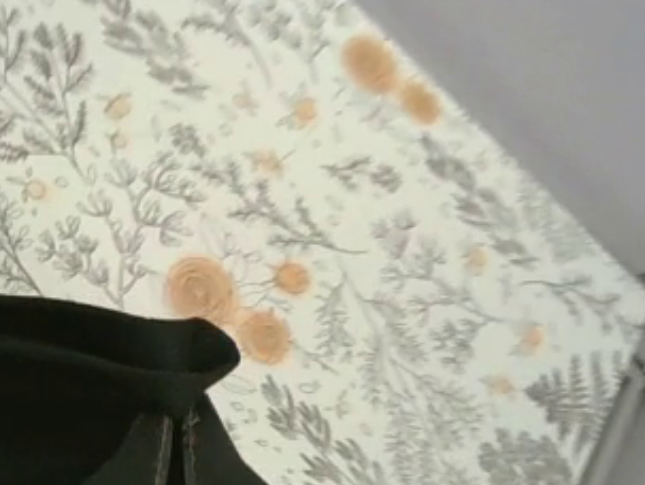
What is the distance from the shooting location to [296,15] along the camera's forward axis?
1.724ft

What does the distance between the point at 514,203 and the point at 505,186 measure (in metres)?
0.012

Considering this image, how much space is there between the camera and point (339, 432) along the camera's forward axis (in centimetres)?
43.7

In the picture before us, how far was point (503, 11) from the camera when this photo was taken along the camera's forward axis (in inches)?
21.47

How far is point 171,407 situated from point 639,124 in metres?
0.486

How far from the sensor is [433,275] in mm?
509

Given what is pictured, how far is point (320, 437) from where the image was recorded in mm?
429

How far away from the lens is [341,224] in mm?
486

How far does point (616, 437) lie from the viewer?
55.9cm

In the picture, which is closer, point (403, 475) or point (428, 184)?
point (403, 475)

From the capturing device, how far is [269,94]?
1.614 ft

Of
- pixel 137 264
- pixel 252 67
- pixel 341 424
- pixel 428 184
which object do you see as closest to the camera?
pixel 137 264

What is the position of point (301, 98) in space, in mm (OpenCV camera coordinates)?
(-14, -84, 503)

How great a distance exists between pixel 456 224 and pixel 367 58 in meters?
0.118

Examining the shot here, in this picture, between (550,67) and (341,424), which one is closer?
(341,424)

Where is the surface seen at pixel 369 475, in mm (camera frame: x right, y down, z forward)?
(24, 121, 437)

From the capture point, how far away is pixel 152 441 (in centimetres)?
11.3

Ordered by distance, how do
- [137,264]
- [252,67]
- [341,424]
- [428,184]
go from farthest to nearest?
1. [428,184]
2. [252,67]
3. [341,424]
4. [137,264]

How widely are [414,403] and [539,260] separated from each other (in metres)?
0.148

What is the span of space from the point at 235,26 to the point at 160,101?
77mm

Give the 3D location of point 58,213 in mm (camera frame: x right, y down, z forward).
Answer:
(-128, -14, 396)

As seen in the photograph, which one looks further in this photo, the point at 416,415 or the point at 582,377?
the point at 582,377

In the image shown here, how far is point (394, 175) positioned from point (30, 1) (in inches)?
9.12
